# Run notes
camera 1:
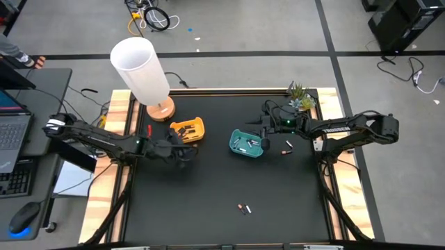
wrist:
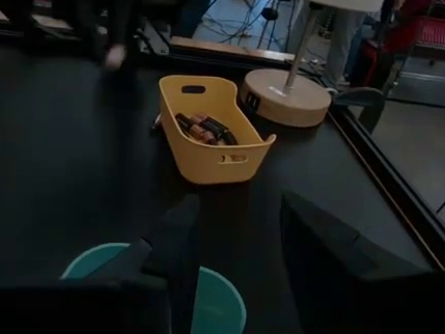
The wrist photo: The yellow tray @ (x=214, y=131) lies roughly 12.1 in from the fingertips.
